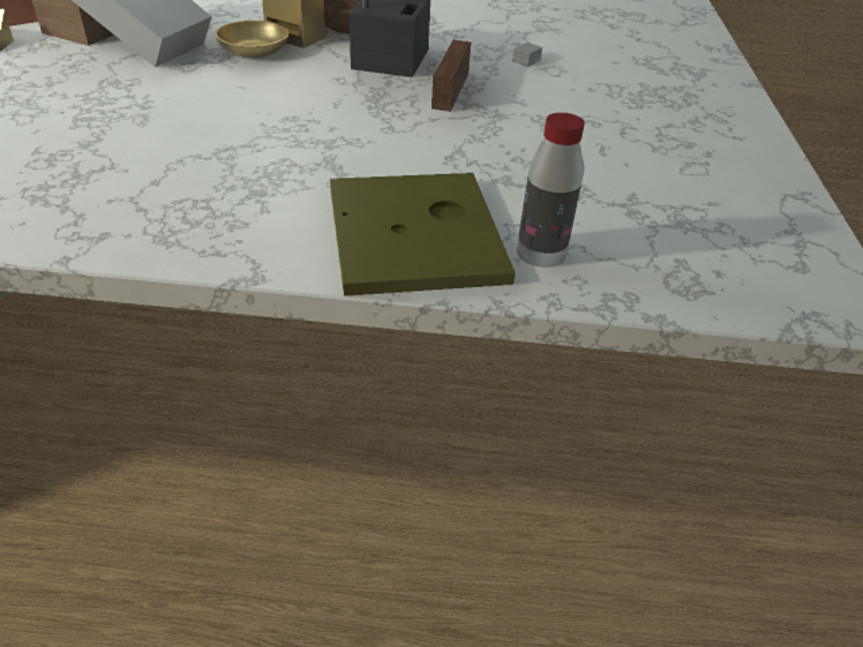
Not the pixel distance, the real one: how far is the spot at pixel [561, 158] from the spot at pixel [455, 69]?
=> 328 millimeters
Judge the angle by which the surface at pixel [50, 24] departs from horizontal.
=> 90°
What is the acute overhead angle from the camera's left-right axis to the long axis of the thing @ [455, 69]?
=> 78°
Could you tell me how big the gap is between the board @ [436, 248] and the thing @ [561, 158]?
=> 14 millimeters
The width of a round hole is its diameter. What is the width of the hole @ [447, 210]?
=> 34 millimeters
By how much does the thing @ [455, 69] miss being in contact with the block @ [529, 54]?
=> 78 millimeters
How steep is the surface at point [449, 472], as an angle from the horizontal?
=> 0°
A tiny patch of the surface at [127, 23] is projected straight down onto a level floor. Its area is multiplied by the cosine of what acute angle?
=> 90°
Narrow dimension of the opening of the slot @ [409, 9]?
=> 15 millimeters
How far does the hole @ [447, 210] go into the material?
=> 5 millimeters
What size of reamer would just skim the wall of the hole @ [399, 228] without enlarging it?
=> 15 millimeters
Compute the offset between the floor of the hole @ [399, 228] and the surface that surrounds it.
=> 4 millimeters
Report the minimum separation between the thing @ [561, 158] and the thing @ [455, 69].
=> 262 millimeters
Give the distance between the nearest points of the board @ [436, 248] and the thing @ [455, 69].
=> 161 millimeters
